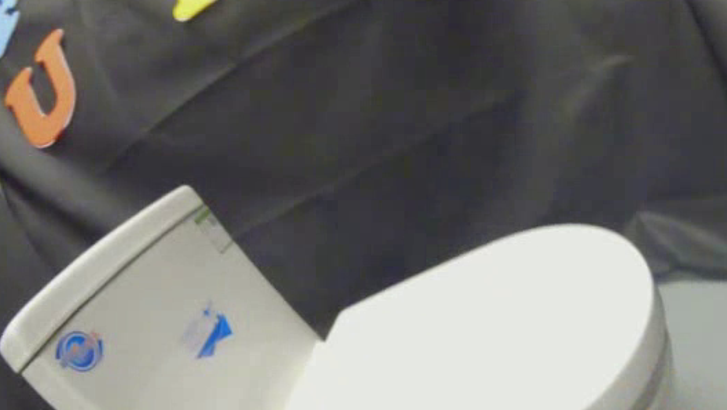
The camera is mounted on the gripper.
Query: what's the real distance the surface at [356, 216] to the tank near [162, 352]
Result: 27.9 in
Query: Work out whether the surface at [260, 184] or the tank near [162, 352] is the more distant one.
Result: the surface at [260, 184]
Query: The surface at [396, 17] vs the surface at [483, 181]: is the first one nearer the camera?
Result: yes
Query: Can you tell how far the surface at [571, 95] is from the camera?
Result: 34.9 in
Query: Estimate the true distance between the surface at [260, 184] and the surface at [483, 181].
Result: 21.5 in
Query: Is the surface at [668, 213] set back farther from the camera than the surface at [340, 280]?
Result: no
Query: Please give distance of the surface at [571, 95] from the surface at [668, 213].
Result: 15.9 in
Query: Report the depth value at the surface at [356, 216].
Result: 43.6 in
